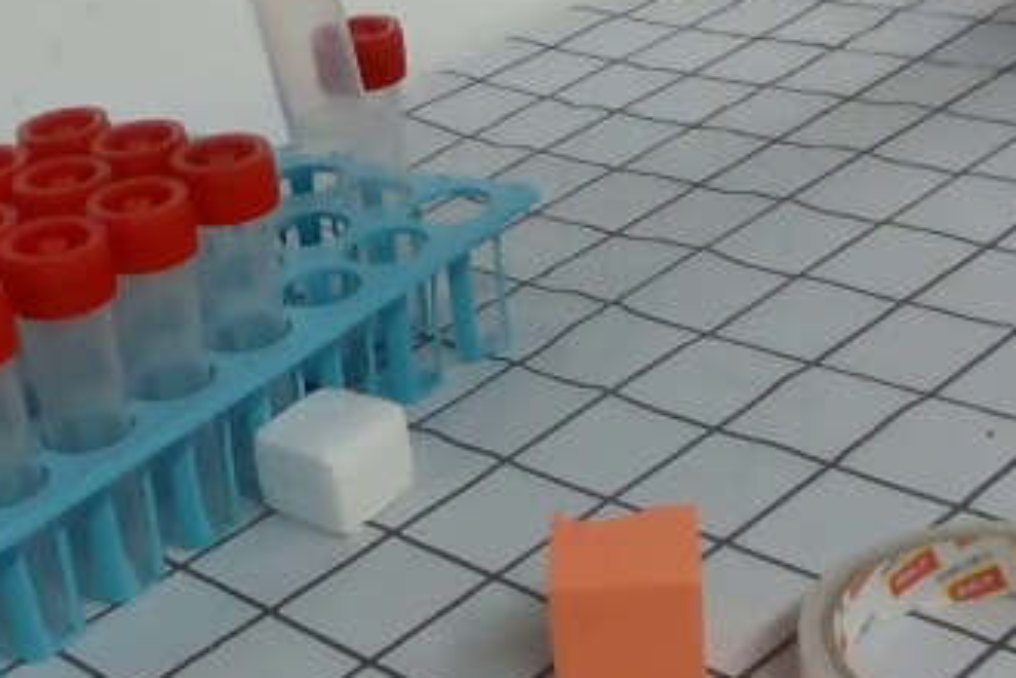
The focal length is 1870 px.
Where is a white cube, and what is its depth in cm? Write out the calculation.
Location: (334, 460)
Edges: (257, 460), (414, 460)
Span in the image = 414 - 257 = 157 px
True span ≈ 4.8 cm
Depth = focal length × true span / span in the image = 1870 × 4.8 / 157 = 57.2 cm
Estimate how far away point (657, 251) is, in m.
0.718
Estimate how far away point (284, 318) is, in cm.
56.1
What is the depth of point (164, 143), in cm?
53.8
